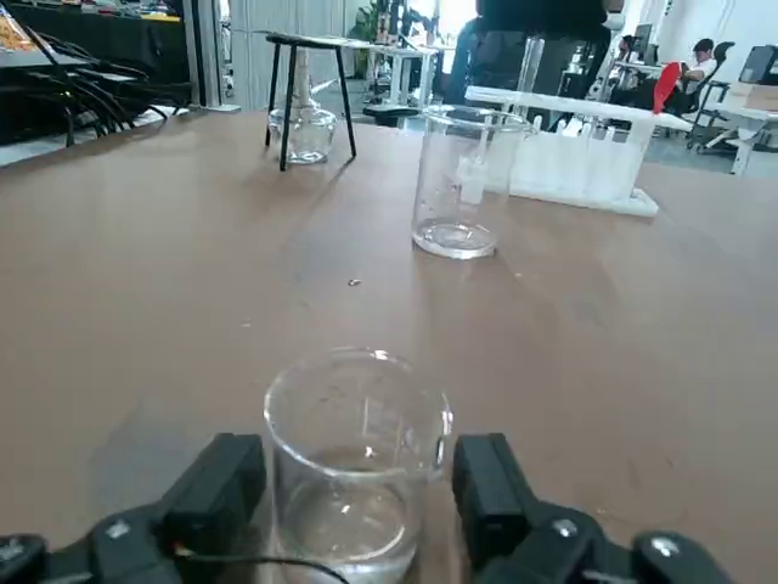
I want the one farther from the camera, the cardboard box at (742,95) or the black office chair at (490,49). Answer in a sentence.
Of the cardboard box at (742,95) and the black office chair at (490,49), the more remote from the camera is the cardboard box.

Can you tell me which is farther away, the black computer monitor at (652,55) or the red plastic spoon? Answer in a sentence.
Comparing how far the black computer monitor at (652,55) and the red plastic spoon are from the camera, the farther is the black computer monitor.

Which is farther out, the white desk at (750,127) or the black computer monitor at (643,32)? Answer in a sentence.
Of the pair the white desk at (750,127) and the black computer monitor at (643,32), the one farther out is the black computer monitor.

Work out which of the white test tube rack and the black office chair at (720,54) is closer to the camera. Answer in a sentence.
Between the white test tube rack and the black office chair at (720,54), the one that comes first in depth is the white test tube rack.

